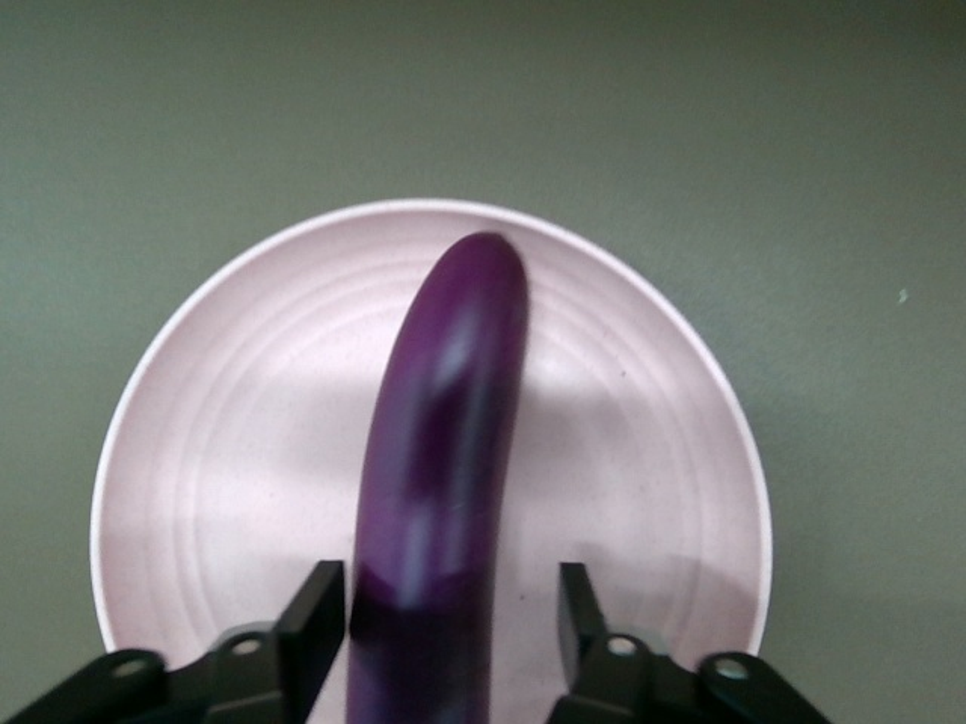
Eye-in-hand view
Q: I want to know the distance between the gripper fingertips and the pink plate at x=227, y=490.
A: About 3.2 inches
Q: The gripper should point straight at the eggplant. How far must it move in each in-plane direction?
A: Left by 0.1 inches / up by 1.6 inches
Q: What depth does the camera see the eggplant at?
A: About 5.9 inches
